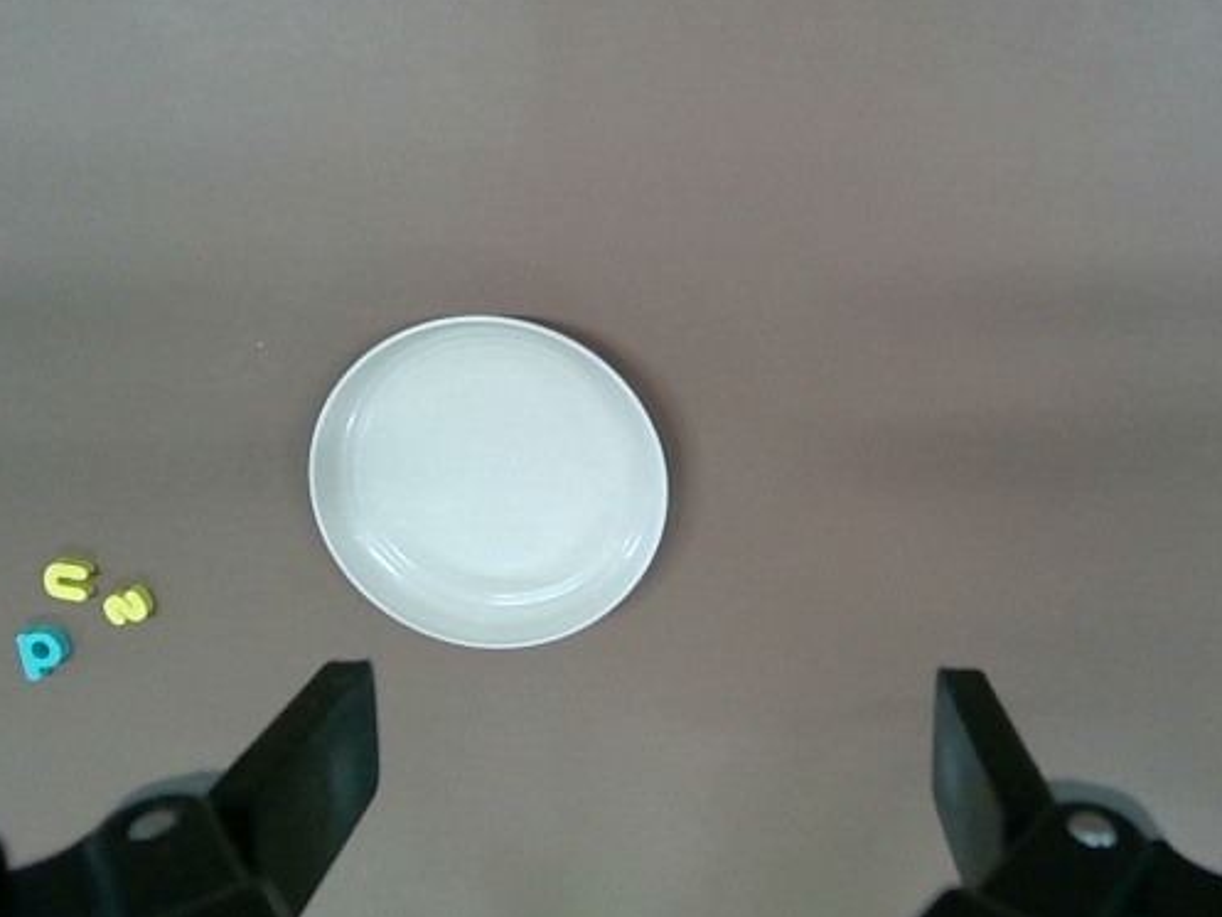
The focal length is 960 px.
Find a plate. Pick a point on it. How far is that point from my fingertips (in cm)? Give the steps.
Where the fingertips would meet: at (663, 689), depth ≈ 16.4 cm
Plate: at (488, 468), depth ≈ 54.8 cm
Ahead = object depth − fingertip depth = 54.8 − 16.4 = 38.4 cm
Right of the fingertips ≈ -12.7 cm
Down from the fingertips ≈ 1.2 cm
Distance = √(ahead² + right² + down²) = √(38.4² + (-12.7)² + 1.2²) = 40.5 cm
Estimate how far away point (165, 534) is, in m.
0.561
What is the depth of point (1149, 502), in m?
0.563
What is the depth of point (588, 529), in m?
0.559
